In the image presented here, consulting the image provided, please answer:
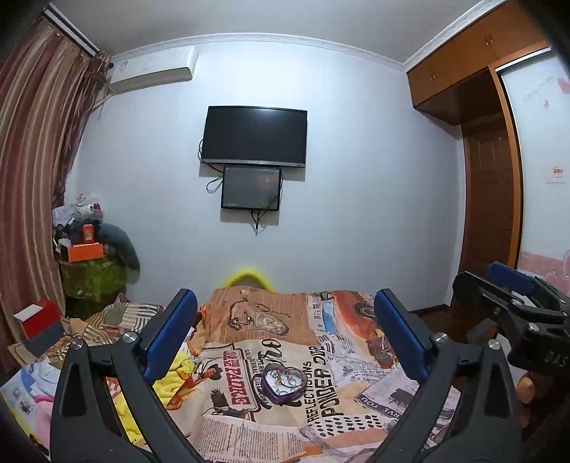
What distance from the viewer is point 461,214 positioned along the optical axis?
1.753 meters

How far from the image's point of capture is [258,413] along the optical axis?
1.007ft

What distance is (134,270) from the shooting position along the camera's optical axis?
4.797 ft

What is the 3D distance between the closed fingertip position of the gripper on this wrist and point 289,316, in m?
0.778

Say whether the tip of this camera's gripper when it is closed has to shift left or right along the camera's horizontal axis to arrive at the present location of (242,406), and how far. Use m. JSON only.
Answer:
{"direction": "left", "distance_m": 0.083}

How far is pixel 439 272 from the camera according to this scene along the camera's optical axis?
6.010ft

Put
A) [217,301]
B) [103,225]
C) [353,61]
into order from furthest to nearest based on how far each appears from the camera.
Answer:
[353,61] → [103,225] → [217,301]

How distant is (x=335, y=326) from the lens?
810 millimetres

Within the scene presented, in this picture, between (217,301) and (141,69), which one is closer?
(217,301)

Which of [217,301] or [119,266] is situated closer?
[217,301]

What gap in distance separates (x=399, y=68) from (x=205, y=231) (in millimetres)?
2429

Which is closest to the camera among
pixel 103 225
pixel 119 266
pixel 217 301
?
pixel 217 301

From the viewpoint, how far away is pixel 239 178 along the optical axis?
144.5 centimetres

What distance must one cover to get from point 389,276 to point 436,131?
1.555m

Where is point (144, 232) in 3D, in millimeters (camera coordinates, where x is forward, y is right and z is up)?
(1456, -1103, -20)

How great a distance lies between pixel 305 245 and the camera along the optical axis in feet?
5.316

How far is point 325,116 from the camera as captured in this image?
5.082 feet

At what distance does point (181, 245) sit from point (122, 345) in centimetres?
161.3

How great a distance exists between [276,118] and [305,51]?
821 millimetres

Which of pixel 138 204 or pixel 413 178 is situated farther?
pixel 413 178

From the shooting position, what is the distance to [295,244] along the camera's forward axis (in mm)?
1611

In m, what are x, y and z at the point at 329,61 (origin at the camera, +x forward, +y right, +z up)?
(1.502, 0.391, 1.493)

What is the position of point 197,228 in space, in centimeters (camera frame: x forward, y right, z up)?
(151.4, -64.2, 0.8)

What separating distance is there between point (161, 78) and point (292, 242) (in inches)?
70.67

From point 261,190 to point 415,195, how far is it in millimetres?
1348

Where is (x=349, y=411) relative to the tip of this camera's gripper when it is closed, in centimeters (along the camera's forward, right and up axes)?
(16.6, 12.2, -31.2)

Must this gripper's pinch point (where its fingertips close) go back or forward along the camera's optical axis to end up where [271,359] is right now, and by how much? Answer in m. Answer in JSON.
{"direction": "forward", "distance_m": 0.368}
